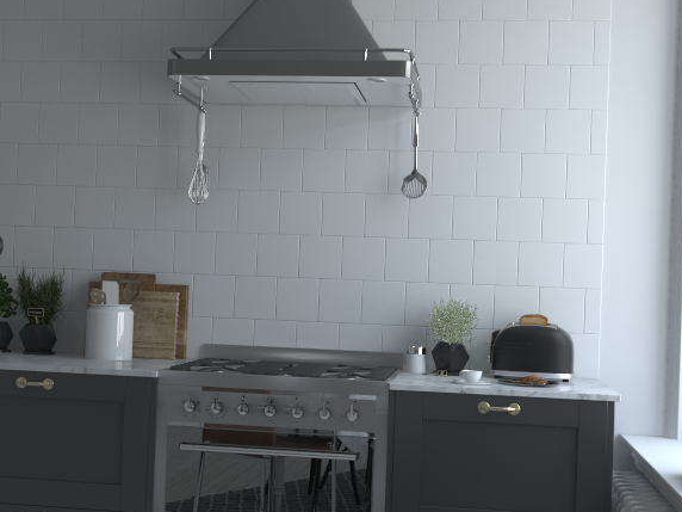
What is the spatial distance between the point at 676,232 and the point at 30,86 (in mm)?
2579

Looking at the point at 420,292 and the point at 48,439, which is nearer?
the point at 48,439

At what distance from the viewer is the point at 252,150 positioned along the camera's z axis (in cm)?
413

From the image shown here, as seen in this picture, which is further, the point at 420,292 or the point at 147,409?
the point at 420,292

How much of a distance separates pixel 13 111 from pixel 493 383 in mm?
2215

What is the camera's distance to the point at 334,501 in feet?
11.3

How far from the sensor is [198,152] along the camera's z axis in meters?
4.03

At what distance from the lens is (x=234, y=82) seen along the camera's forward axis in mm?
3685

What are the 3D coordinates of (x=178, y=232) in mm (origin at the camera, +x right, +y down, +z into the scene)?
(-642, -94, 4161)

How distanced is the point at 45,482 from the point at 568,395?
1760 mm

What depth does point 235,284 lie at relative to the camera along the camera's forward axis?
4.12m

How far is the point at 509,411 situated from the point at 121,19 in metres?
2.19

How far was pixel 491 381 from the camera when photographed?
12.0ft

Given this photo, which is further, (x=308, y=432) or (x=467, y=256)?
(x=467, y=256)

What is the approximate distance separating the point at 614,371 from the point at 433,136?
1109 millimetres

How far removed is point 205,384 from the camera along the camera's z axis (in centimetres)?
351

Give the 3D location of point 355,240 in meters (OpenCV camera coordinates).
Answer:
(0.06, -0.06, 4.07)

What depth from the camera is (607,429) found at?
3327 mm

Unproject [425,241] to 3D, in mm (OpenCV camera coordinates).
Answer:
(320, -54, 4034)

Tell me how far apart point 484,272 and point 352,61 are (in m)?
0.99

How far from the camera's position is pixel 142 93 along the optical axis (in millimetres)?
4198
